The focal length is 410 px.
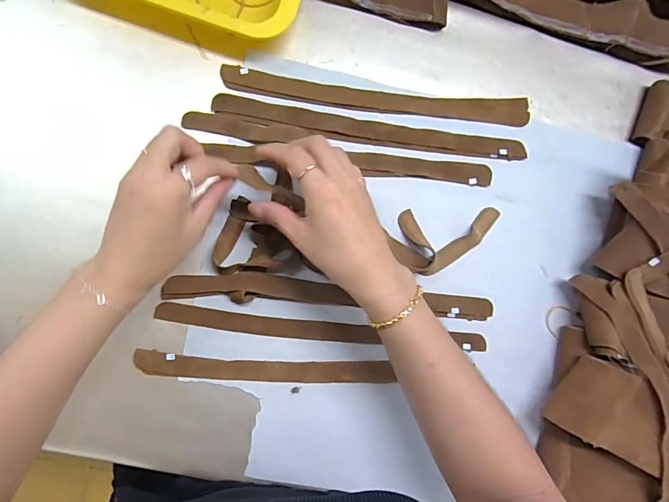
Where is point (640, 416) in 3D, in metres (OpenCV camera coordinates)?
(0.274, 0.150, 0.402)

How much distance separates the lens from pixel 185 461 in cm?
36.4

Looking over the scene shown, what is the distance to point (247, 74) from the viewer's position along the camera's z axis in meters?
0.396

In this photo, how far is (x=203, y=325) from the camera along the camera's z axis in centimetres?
37.4

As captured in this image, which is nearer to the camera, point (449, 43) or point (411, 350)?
point (411, 350)

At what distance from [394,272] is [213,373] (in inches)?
7.54

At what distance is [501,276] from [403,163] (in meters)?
0.154

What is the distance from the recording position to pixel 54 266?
1.164ft

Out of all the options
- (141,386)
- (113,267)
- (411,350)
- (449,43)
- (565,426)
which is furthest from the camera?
(449,43)

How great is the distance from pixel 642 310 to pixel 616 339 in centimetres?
3.9

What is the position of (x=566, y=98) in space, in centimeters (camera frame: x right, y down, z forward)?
(24.8, -16.5, 47.1)

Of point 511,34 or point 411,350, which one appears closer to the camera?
point 411,350

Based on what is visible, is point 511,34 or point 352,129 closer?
point 352,129

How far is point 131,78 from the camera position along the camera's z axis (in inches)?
14.81

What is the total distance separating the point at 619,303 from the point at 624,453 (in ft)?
0.447

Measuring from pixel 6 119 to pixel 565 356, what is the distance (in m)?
0.584

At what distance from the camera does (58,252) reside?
356mm

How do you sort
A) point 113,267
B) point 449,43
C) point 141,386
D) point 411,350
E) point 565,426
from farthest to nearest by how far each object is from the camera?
1. point 449,43
2. point 565,426
3. point 141,386
4. point 411,350
5. point 113,267

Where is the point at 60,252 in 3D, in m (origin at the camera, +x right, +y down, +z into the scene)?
(-0.257, 0.002, 0.356)

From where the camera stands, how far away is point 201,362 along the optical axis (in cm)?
37.0

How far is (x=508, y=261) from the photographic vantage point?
1.456ft

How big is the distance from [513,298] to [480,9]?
0.309 m

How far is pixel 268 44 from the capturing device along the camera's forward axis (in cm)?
40.6
